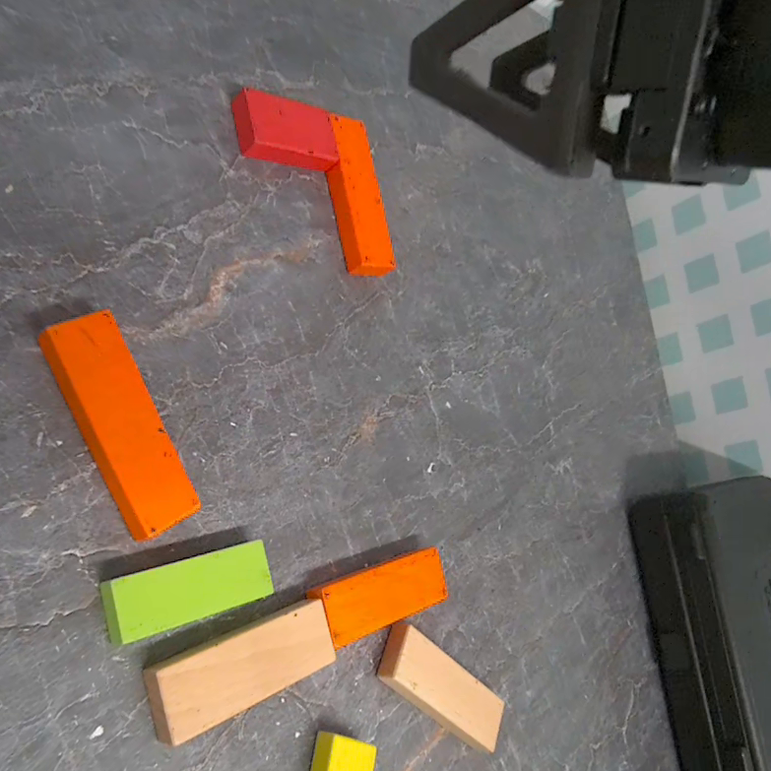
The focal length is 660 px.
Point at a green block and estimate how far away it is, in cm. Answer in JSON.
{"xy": [165, 597], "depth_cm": 27.4}
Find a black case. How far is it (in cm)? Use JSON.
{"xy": [749, 716], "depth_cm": 49.6}
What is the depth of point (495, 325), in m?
0.486
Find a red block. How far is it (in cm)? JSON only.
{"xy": [284, 129], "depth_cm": 36.4}
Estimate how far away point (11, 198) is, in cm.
27.4
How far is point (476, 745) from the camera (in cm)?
38.1
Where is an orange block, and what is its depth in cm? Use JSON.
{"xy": [99, 379], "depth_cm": 27.0}
